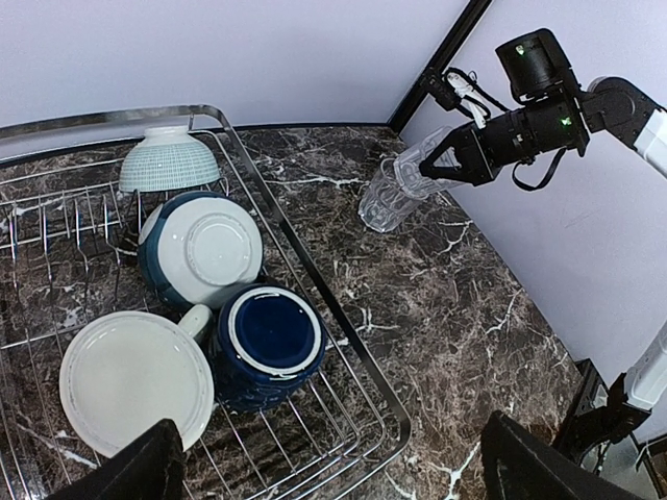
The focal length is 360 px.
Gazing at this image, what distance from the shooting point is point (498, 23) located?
596mm

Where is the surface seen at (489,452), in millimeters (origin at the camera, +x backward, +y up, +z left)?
(-85, -59, -48)

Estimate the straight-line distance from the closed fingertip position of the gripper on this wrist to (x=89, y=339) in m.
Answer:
0.177

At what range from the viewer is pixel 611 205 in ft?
1.735

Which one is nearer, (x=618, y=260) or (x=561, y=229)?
(x=618, y=260)

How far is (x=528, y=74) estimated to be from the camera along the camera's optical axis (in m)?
0.292

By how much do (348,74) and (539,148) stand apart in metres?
0.427

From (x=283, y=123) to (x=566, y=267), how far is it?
64.4 centimetres

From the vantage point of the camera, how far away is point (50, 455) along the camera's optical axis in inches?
8.05

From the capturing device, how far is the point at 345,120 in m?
0.752

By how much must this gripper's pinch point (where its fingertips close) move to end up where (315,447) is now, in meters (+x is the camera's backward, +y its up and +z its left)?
(-0.222, -0.137, 0.012)

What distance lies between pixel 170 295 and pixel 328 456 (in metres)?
0.216

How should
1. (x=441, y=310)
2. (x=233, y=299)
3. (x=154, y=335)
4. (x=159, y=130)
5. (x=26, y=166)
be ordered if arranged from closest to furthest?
(x=154, y=335) < (x=233, y=299) < (x=159, y=130) < (x=26, y=166) < (x=441, y=310)

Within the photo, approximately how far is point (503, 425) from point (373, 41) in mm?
671

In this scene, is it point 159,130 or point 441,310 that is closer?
point 159,130

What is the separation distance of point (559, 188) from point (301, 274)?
1.807 ft

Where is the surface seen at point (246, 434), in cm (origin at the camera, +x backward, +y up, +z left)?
(-29.6, -17.0, 7.2)

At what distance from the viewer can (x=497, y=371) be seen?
0.475 m

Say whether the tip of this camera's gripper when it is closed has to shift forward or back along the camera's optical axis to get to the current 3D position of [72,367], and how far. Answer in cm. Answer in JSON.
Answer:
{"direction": "forward", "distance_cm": 8.1}

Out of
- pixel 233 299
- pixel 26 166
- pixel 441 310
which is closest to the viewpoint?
pixel 233 299

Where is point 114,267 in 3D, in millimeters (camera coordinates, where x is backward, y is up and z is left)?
(-335, -17, 224)

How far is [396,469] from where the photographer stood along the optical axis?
0.329 meters

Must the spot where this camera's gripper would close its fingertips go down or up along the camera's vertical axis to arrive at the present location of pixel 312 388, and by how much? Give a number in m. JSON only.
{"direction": "down", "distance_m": 0.087}

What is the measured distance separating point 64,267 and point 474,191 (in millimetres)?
779

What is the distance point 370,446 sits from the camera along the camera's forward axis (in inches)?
13.21

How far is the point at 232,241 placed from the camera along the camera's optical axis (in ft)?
0.922

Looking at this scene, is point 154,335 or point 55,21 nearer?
point 154,335
